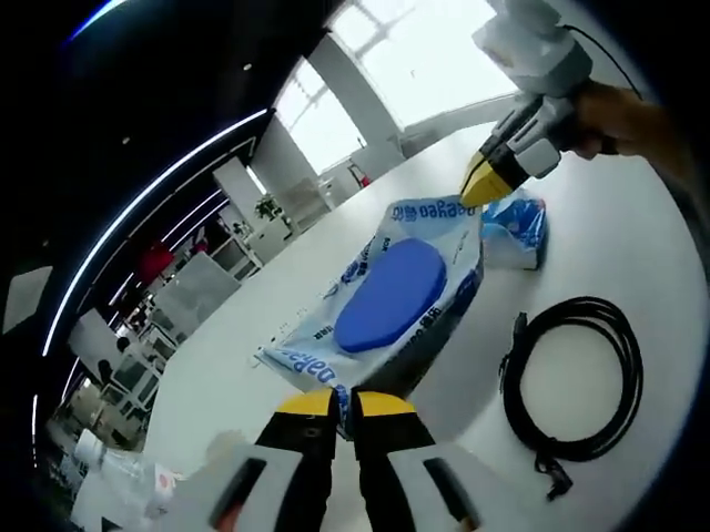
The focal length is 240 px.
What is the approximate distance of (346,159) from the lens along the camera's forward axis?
3.365m

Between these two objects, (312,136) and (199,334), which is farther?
(312,136)

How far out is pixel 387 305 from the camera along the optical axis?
0.156 m

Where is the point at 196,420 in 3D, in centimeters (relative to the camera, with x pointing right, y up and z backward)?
(-28.4, -25.6, -30.6)

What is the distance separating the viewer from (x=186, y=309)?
3.458 feet

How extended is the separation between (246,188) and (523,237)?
630.0 centimetres

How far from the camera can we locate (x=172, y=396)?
443mm

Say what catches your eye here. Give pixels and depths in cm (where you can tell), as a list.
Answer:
- coiled black cable (571, 377)
- blue oval lid (402, 294): 15.5 cm
- white table (666, 255)
- small blue plastic packet (514, 227): 22.7 cm

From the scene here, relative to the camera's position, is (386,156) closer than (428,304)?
No

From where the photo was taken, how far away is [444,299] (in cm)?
11.7

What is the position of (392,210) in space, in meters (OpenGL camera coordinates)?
(0.041, 0.072, -0.228)

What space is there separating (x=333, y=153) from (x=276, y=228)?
172.1 cm

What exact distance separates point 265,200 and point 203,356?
323.3 centimetres

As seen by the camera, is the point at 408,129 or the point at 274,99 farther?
the point at 274,99

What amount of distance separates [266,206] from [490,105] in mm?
3183

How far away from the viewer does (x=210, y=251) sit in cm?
225.4

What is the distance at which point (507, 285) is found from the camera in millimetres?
211

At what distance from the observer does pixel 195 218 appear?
15.870 feet
